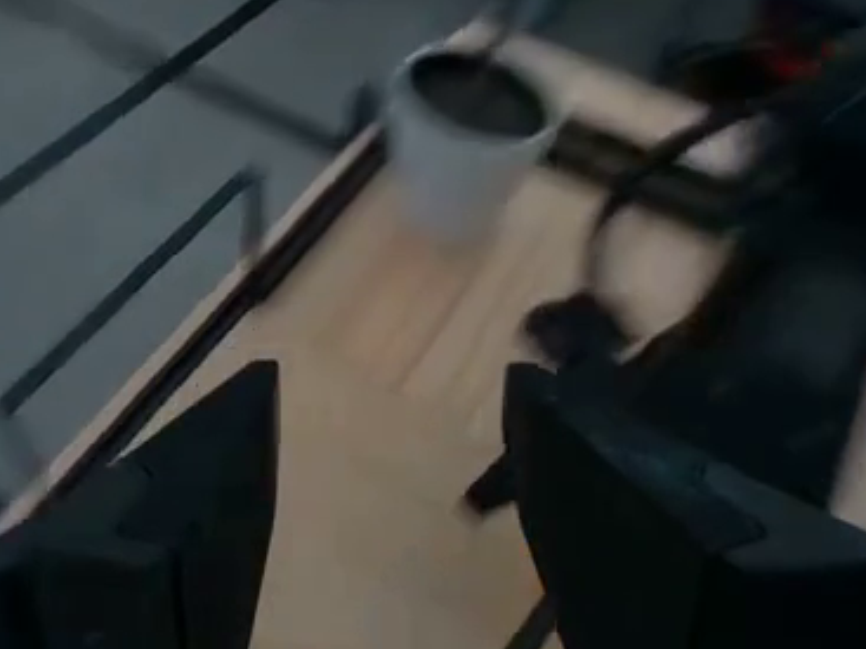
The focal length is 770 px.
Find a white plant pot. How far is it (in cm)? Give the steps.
Position in the image: (458, 166)
Endpoints: (388, 95), (517, 183)
Size in the image = sqrt((517 - 388)**2 + (183 - 95)**2) = 156 px
True size ~ 12.3 cm
Distance from the camera = focal length * true size / size in the image = 770 * 12.3 / 156 = 60.7 cm
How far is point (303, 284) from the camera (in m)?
0.638
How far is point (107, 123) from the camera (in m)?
2.035
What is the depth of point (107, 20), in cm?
235.6
